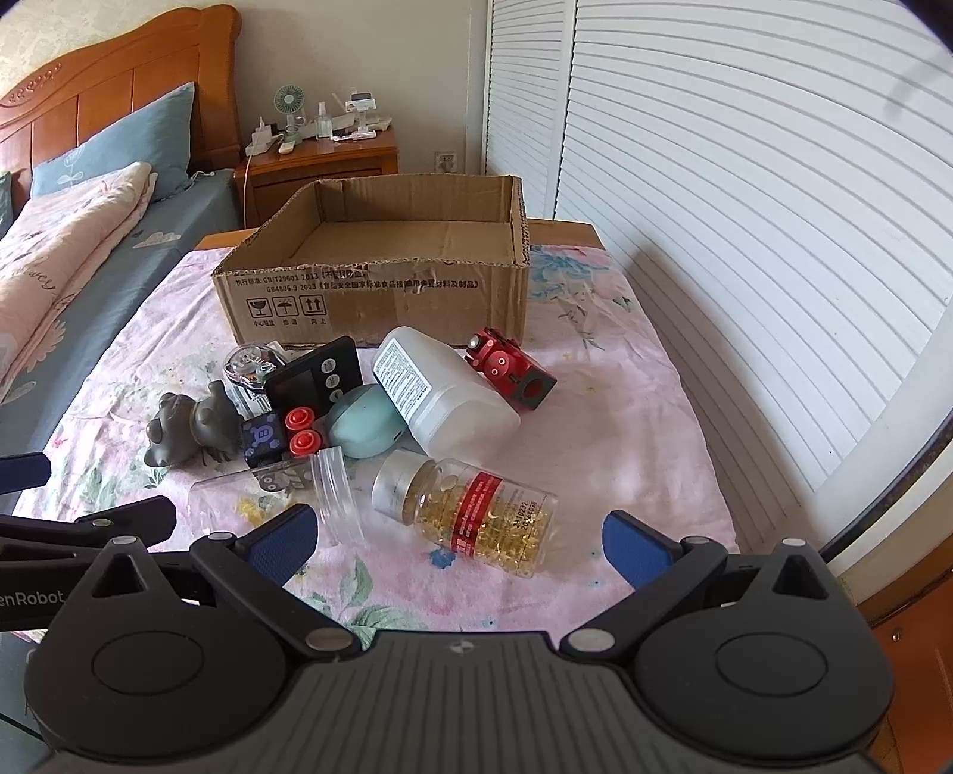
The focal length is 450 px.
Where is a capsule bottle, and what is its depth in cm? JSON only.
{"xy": [476, 506], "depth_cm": 20.9}
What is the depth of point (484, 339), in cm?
29.5
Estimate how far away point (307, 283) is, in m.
0.312
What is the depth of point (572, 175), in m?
0.744
